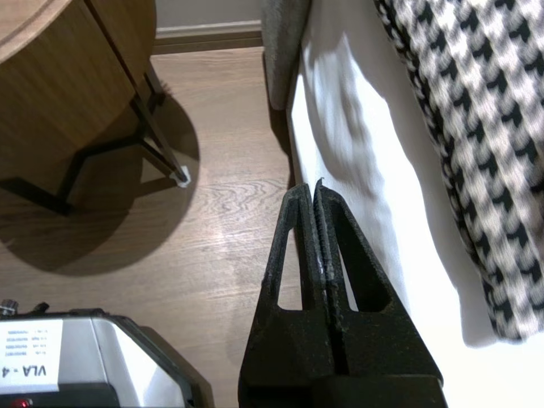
- Determine whether the surface at (43, 349) is located at a distance greater than 90 cm from the camera.
A. Yes
B. No
- B
- Let me know the depth of the surface at (390, 227).
A. 30.2 cm
B. 17.4 cm
- A
- Where along the depth axis is the surface at (412, 151), counting from the camera?
A. 15.7 cm
B. 29.2 cm
C. 54.3 cm
D. 100.9 cm
- B
- Which of the surface at (264, 143) and the surface at (470, 140) is at the greater distance from the camera?
A. the surface at (470, 140)
B. the surface at (264, 143)
- B
- Guess how far the surface at (203, 283) is from the lens.
A. 82.8 cm
B. 181.8 cm
C. 399.2 cm
- A
